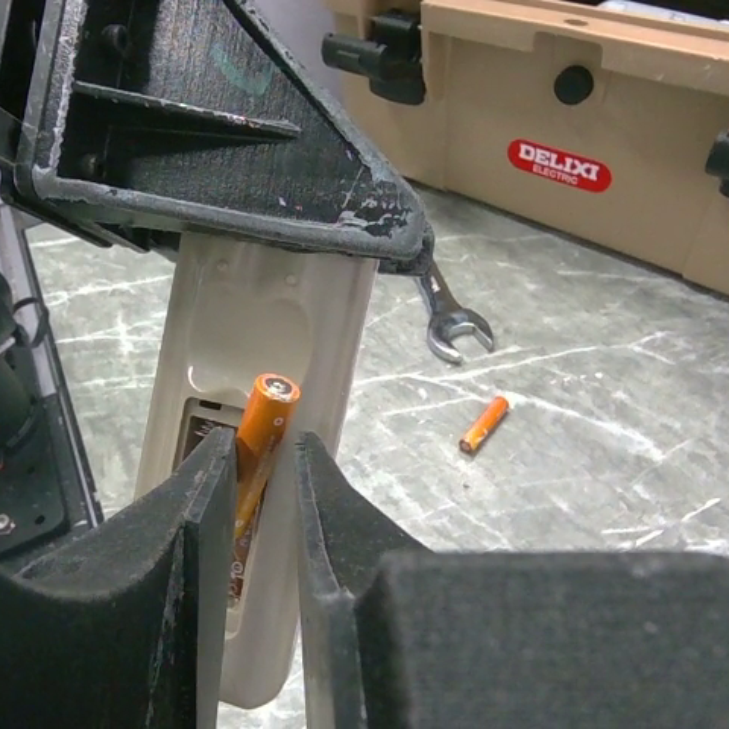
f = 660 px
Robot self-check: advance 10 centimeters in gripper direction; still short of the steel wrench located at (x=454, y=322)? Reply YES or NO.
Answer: YES.
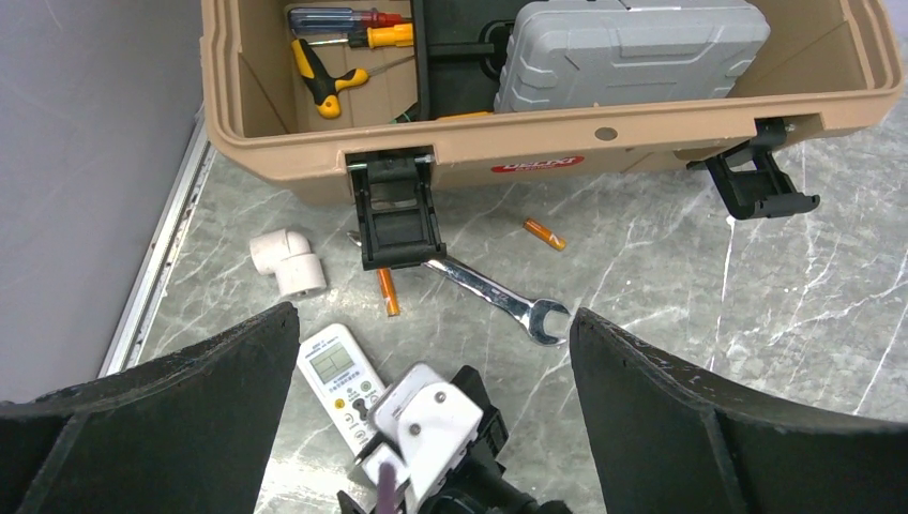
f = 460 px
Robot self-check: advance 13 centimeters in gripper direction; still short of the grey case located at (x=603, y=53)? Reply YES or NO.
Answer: YES.
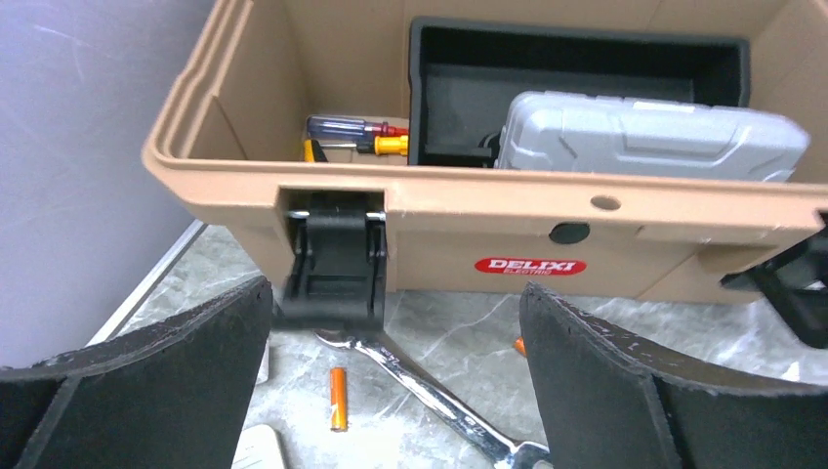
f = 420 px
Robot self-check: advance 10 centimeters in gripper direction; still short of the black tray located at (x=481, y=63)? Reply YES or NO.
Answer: YES.
